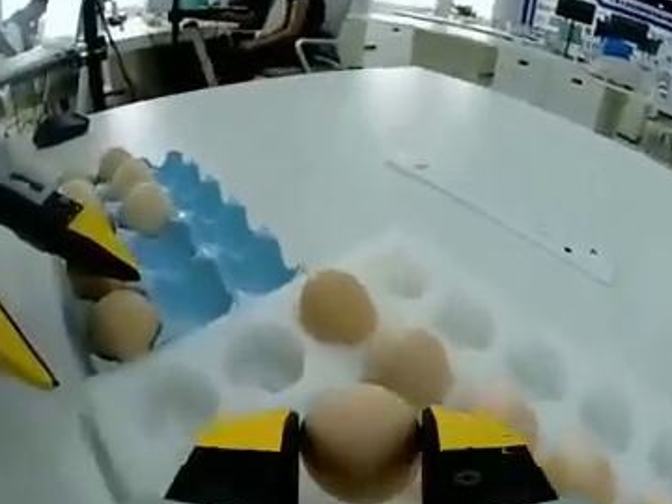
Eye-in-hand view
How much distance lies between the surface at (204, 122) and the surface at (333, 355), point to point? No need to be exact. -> roughly 47 cm
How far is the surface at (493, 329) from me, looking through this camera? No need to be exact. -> roughly 21 cm
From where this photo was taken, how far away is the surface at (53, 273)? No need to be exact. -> roughly 26 cm
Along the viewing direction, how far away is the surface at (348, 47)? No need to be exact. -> roughly 353 cm
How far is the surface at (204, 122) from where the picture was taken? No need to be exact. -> roughly 54 cm
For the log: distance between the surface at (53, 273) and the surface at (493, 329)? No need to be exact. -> roughly 33 cm
